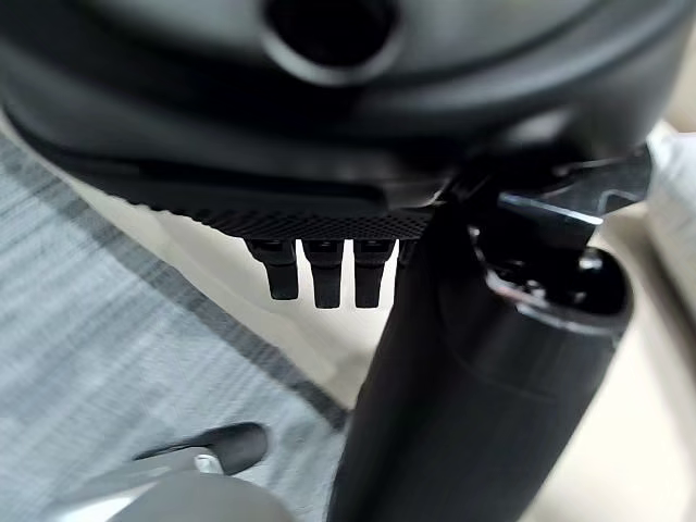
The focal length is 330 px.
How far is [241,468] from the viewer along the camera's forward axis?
1.809 ft

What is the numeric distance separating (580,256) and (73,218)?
0.790m

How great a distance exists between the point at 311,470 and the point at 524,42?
26.54 inches

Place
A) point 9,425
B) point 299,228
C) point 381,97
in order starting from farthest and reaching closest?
point 9,425 > point 299,228 > point 381,97

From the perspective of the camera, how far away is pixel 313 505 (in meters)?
0.575

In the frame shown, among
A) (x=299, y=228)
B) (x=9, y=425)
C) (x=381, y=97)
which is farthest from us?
(x=9, y=425)

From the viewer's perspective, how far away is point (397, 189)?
6.2 centimetres

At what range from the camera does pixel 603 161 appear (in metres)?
0.059

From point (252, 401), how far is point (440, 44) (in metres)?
0.639

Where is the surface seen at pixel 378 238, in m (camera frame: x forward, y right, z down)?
(0.098, 0.005, -0.010)

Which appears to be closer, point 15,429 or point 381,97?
point 381,97

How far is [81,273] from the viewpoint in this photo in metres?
0.579

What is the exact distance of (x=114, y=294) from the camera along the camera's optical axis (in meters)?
0.582

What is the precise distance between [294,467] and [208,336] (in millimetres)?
277

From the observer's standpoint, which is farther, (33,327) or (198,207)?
(33,327)

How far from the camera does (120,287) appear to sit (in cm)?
58.7

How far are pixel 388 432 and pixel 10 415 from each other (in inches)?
28.13

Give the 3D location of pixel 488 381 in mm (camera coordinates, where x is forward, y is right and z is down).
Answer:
(64, 24, 21)

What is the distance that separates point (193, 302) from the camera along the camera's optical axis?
60.6 cm

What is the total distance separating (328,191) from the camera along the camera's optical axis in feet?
0.199

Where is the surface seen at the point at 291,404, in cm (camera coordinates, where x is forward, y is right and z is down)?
(60.6, -13.2, 23.9)

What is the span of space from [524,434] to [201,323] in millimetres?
629

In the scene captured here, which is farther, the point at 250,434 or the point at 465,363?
the point at 250,434
